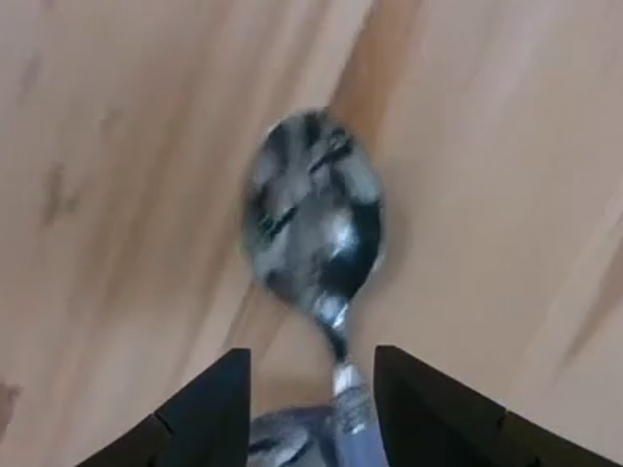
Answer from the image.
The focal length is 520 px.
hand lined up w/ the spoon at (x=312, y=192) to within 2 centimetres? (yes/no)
No.

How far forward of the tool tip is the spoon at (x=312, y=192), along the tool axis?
22 millimetres forward.

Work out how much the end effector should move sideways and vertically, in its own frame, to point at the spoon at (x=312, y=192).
1 millimetre left / 34 millimetres up.

